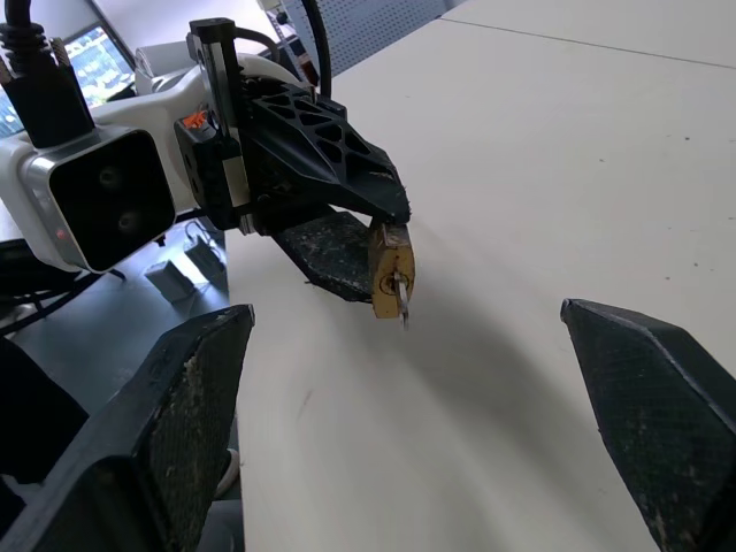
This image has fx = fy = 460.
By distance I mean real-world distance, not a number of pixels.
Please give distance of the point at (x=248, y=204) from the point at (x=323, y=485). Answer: 12.8 centimeters.
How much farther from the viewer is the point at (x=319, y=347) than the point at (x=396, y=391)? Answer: 4.5 centimeters.
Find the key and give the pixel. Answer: (x=400, y=304)
